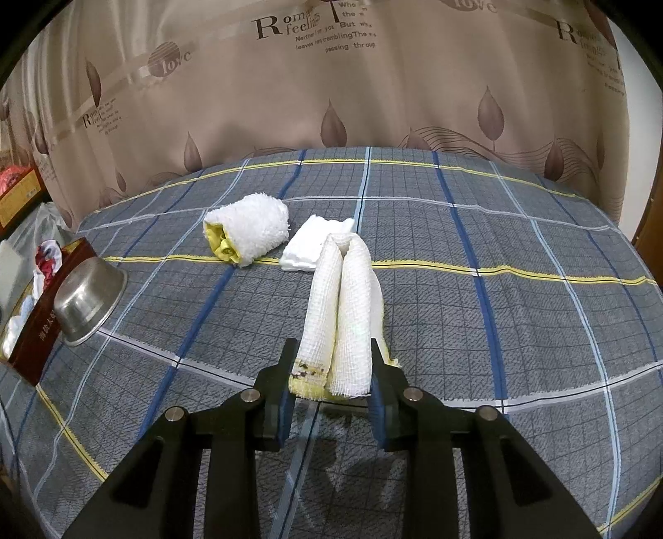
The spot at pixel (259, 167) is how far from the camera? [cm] 37.5 centimetres
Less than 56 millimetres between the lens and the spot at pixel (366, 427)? nope
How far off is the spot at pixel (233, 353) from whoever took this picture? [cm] 15.4 centimetres
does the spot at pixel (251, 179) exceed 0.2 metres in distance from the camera yep
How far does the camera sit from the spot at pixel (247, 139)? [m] 0.386 metres
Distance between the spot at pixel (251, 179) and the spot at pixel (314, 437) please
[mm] 361 millimetres
